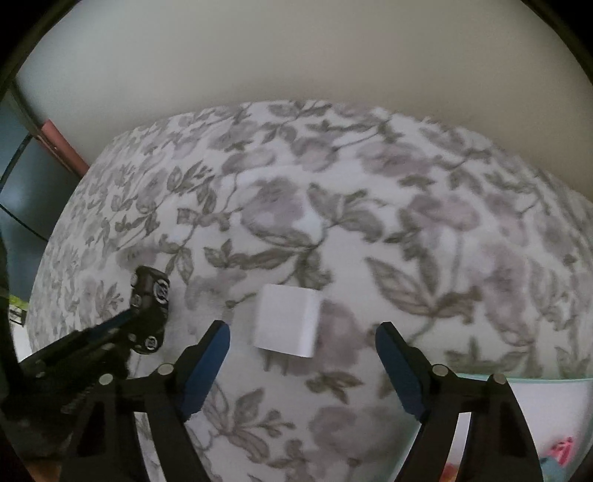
<question>How far away from the viewer does the white cube at pixel [287, 320] sit? Measure in centimeters.</question>
<answer>13.3cm</answer>
<question>What is the depth value of the surface at [159, 120]? Measure in centimeters.</question>
<answer>38.4cm</answer>
<question>From where this photo was taken, how far away is the surface at [406, 414]? Measure in centimeters.</question>
<answer>11.6cm</answer>
